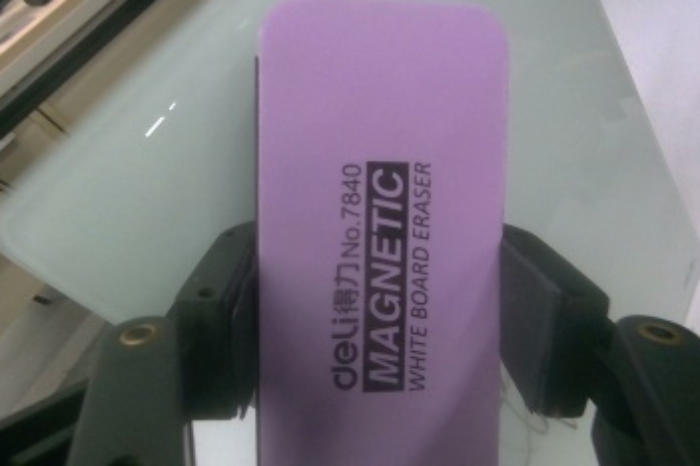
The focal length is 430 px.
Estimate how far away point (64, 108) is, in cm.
126.4
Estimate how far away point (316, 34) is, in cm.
8.1
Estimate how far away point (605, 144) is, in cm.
20.0
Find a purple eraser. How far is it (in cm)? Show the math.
Location: (381, 72)
Endpoints: (259, 230), (499, 233)
Span in pixels = √((499 − 259)² + (233 − 230)²) = 240 px
Physical span ≈ 4.8 cm
Distance = focal length × physical span ÷ span in pixels = 430 × 4.8 ÷ 240 = 8.6 cm
